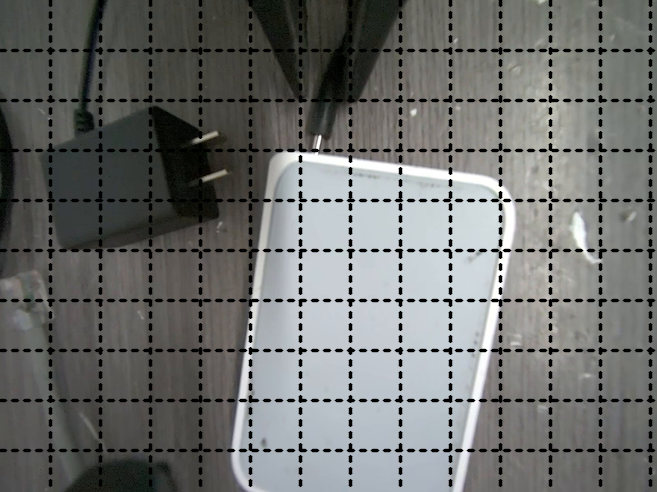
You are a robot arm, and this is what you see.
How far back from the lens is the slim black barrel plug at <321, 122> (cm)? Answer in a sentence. The slim black barrel plug at <321, 122> is at a depth of 10.0 cm.
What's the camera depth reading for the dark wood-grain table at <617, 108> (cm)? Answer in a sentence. The depth of the dark wood-grain table at <617, 108> is 8.6 cm.
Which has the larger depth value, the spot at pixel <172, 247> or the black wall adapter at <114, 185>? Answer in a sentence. Of the spot at pixel <172, 247> and the black wall adapter at <114, 185>, the camera is farther from the spot at pixel <172, 247>.
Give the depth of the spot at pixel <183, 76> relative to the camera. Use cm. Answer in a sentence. The distance between the camera and the spot at pixel <183, 76> comes out to 11.2 cm.
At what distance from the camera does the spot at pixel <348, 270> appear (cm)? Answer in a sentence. The spot at pixel <348, 270> appears at a camera distance of 9.1 cm.
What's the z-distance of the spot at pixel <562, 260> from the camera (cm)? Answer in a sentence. Relative to the camera, the spot at pixel <562, 260> sits at a depth of 9.1 cm.
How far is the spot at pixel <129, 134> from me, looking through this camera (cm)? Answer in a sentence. Relative to the camera, the spot at pixel <129, 134> sits at a depth of 8.9 cm.
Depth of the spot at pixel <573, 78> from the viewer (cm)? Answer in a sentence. The spot at pixel <573, 78> appears at a camera distance of 8.7 cm.
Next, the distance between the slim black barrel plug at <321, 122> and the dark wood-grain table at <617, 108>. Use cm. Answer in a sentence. The segment joining the slim black barrel plug at <321, 122> and the dark wood-grain table at <617, 108> has a length of 9.3 cm.
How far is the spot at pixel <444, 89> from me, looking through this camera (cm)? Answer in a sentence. The spot at pixel <444, 89> sits 9.4 cm from the camera.
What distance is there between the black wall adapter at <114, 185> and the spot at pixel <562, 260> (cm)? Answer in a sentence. Going straight from the black wall adapter at <114, 185> to the spot at pixel <562, 260> covers 14.9 cm.
